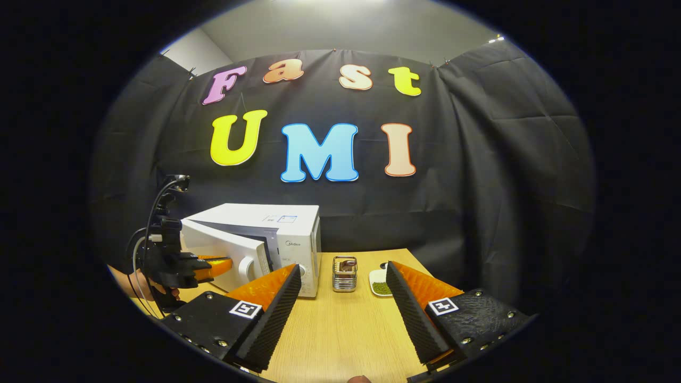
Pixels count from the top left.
| greater camera distance (the spot at pixel <357, 76>, the metal rack @ <345, 274>) | The spot at pixel <357, 76> |
| the spot at pixel <380, 261> depth estimate | 25.2in |
| depth of the spot at pixel <441, 218> | 30.4in |
| depth at the spot at pixel <378, 140> | 29.1in |
| depth at the spot at pixel <331, 184> | 28.7in |
| straight-line distance the metal rack @ <345, 274> to the spot at pixel <441, 218> | 24.3in |
| camera-to-spot at pixel <266, 181> distance | 27.6in |
| the spot at pixel <256, 96> depth from viewpoint | 25.9in |
